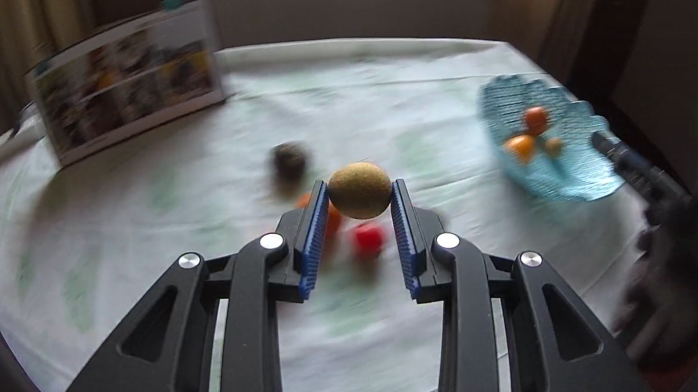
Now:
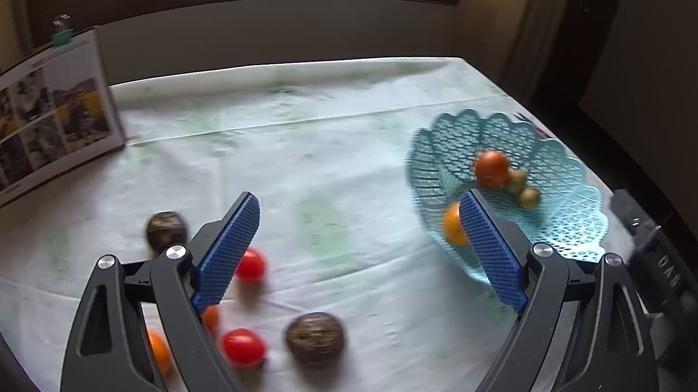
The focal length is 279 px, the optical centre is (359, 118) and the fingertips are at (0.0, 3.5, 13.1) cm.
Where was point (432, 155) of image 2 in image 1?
[492, 107]
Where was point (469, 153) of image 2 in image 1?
[518, 108]
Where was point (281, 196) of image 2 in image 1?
[381, 132]
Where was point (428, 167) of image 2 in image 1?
[491, 114]
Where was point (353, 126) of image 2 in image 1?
[427, 87]
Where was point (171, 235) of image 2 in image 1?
[297, 159]
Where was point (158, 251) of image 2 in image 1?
[286, 171]
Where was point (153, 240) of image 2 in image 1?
[282, 162]
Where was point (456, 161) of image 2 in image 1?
[509, 114]
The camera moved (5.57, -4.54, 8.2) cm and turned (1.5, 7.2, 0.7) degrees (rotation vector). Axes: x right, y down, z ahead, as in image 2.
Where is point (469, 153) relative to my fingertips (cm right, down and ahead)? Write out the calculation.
Same point in image 1: (518, 108)
Lens distortion: too large to triangulate
Depth: about 29.2 cm
Right of the camera: about 12.2 cm
Down from the camera: about 3.9 cm
From the fingertips = (right, down, depth) - fingertips = (12.2, 3.9, 29.2) - (0.0, 3.5, 13.1) = (12.2, 0.4, 16.1) cm
Is that point where the fingertips would close? no
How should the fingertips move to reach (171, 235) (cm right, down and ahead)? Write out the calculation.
Same point in image 1: (297, 159)
Lens distortion: too large to triangulate
Depth: about 16.4 cm
Right of the camera: about -14.4 cm
Down from the camera: about 9.0 cm
From the fingertips = (right, down, depth) - fingertips = (-14.4, 9.0, 16.4) - (0.0, 3.5, 13.1) = (-14.4, 5.5, 3.3) cm
Is that point where the fingertips would close? no
